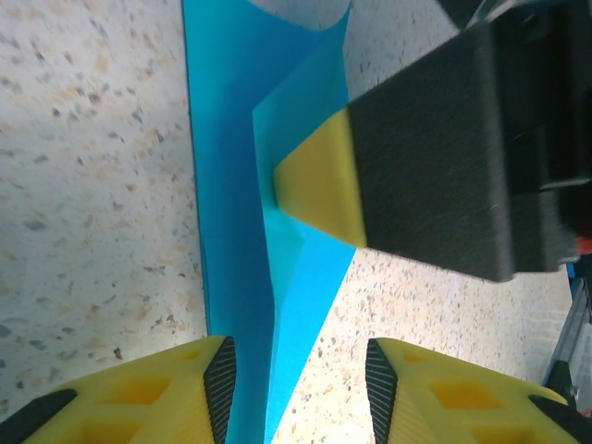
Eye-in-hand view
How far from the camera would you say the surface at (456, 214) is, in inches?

3.3

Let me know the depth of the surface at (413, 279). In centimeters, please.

21.8

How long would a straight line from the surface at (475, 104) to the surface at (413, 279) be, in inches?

6.1

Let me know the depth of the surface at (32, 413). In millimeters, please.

57

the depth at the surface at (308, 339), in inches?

6.1

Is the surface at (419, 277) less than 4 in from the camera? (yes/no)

No

